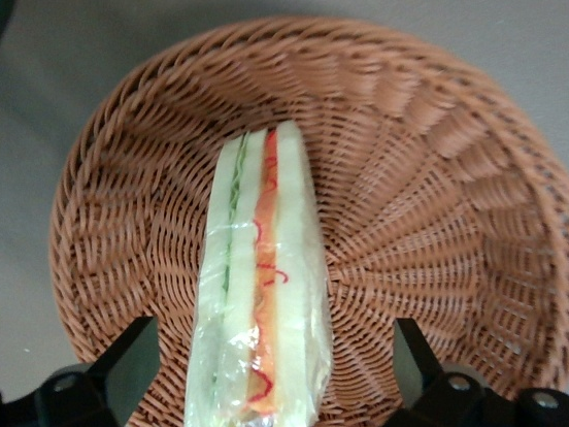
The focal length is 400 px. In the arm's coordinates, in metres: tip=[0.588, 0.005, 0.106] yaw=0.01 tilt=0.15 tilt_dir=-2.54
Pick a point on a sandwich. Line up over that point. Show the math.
Sandwich: at (260, 282)
Going straight down, the gripper lands at: (279, 323)
Offset right in the picture ≈ -0.011 m
Offset up in the picture ≈ 0.013 m
Picture right, in the arm's axes = (cos(yaw), sin(yaw)) = (cos(0.01), sin(0.01)) = (1.000, 0.010)
Picture up, in the arm's axes = (-sin(yaw), cos(yaw)) = (-0.010, 1.000)
Move = offset right × picture right + offset up × picture up = -0.011 × (1.000, 0.010) + 0.013 × (-0.010, 1.000) = (-0.011, 0.013) m
New position = tip + move = (0.588, 0.005) + (-0.011, 0.013) = (0.577, 0.018) m
Length of the move = √((-0.011)² + 0.013²) = 0.017 m
Lined up already (within 0.02 m)? 0.017 < 0.02, so yes
